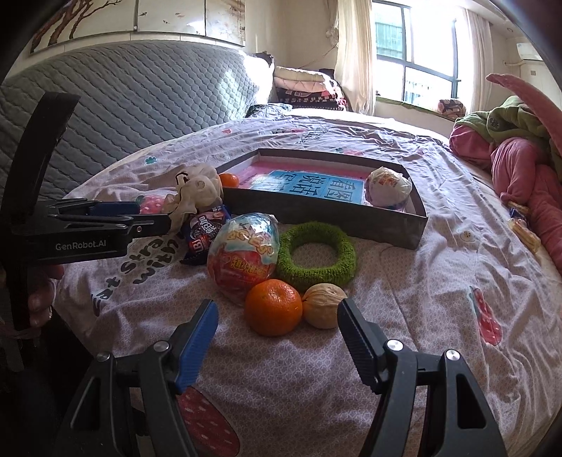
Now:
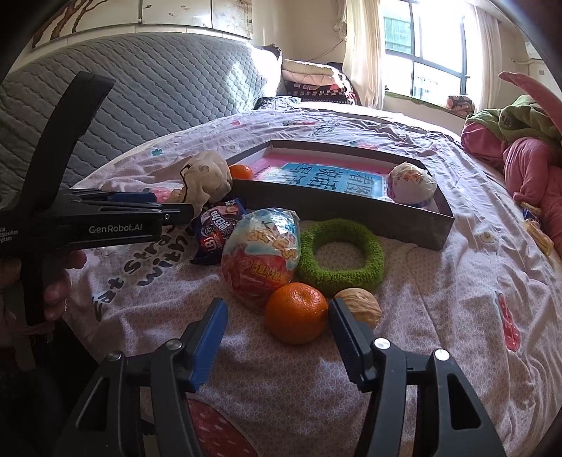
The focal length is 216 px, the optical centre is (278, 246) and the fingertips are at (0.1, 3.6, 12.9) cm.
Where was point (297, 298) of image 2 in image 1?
[273, 295]
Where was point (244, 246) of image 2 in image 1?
[224, 245]
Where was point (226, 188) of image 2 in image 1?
[214, 196]
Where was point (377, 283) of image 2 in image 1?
[348, 279]
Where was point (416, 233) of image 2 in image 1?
[390, 233]
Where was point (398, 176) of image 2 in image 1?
[374, 180]
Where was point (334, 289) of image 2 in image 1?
[307, 284]
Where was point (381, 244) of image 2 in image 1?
[354, 244]
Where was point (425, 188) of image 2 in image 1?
[399, 191]
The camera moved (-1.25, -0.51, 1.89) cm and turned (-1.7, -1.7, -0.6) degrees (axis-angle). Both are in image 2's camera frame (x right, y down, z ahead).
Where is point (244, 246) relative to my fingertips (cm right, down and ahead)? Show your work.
In image 1: (224, 245)
Lens distortion: too large to triangulate
Estimated depth ≈ 13.7 cm
Right of the camera = (x - centre x) · depth / focal length = (244 - 278) · 13.7 / 216 = -2.2 cm
Down from the camera = (y - centre y) · depth / focal length = (246 - 246) · 13.7 / 216 = 0.0 cm
Offset = (right, down, depth) - fingertips = (-2.2, 0.0, 13.7) - (0.1, 3.6, 12.9) = (-2.3, -3.6, 0.8) cm
Between the fingers? no
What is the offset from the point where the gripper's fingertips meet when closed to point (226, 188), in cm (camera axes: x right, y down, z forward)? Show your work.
In image 1: (214, 196)
Lens distortion: small
Corrected for the turn = (214, 196) rotated by (1.7, 1.7, 0.6) degrees = (221, 189)
Disparity in x = 221 - 226 = -5 px, too small to triangulate
Estimated depth ≈ 20.1 cm
Right of the camera ≈ -5.1 cm
Down from the camera ≈ -5.6 cm
Offset = (right, down, depth) - fingertips = (-5.1, -5.6, 20.1) - (0.1, 3.6, 12.9) = (-5.2, -9.2, 7.2) cm
Between the fingers? no
